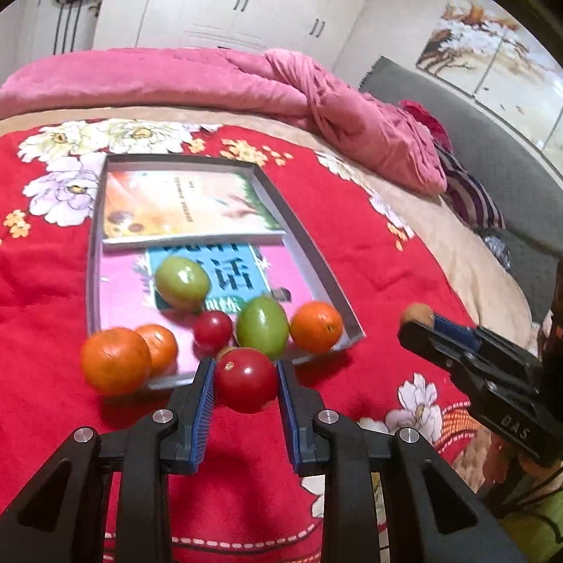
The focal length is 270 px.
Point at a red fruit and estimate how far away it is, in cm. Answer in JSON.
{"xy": [245, 376], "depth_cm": 10.4}
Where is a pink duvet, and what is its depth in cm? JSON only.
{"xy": [281, 85], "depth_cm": 62.8}
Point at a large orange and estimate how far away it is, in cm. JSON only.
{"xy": [115, 356], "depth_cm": 12.4}
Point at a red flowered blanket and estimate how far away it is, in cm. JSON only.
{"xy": [33, 200], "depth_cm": 22.4}
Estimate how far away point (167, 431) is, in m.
0.073
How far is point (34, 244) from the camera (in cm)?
19.5
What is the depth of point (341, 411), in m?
0.213
